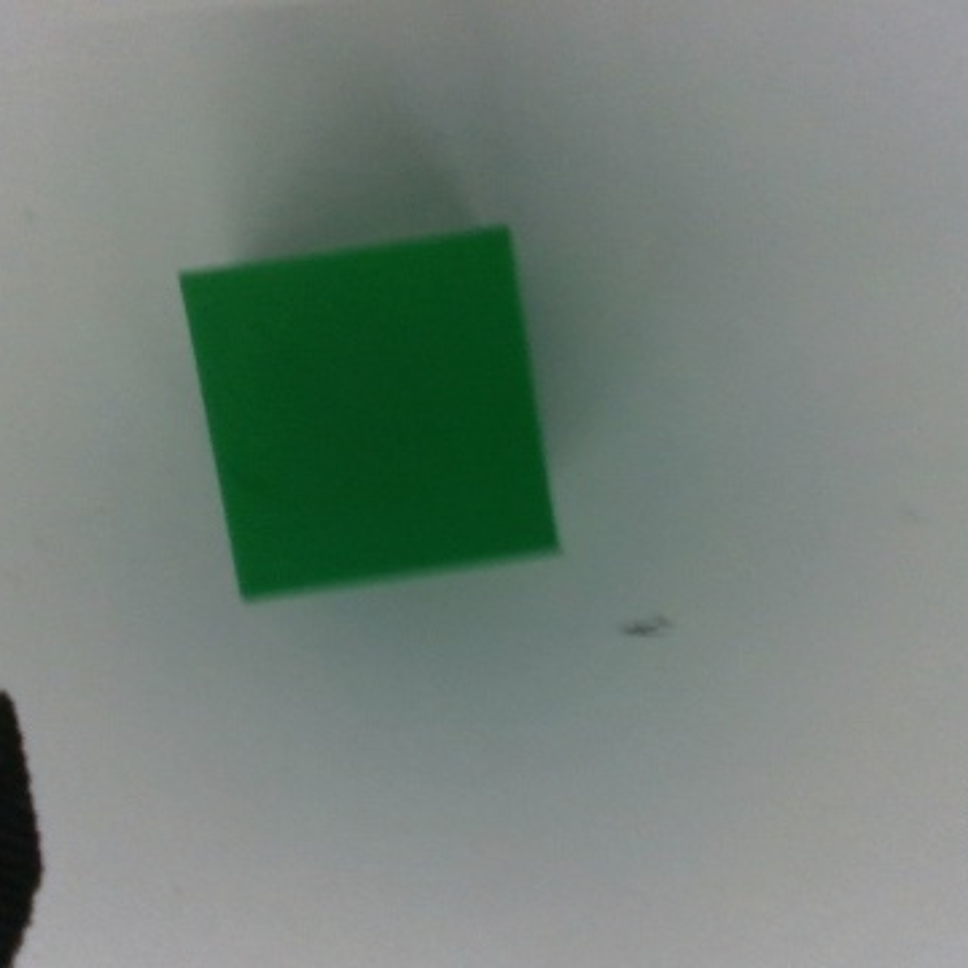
Question: will need to grip the green cube at (x=361, y=345), how wide is it
No need to be exact. Answer in a sentence.
Answer: I'd put it at 2 in.

